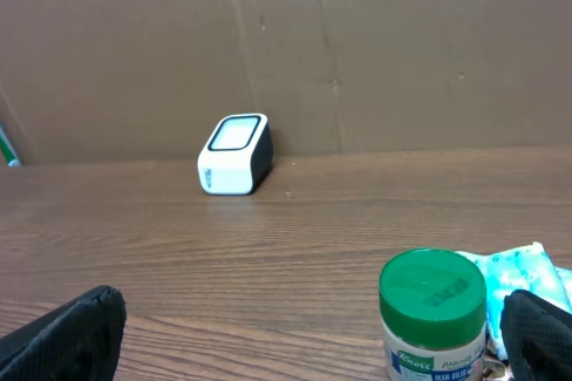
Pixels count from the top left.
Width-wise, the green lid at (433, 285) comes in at 0.061m.
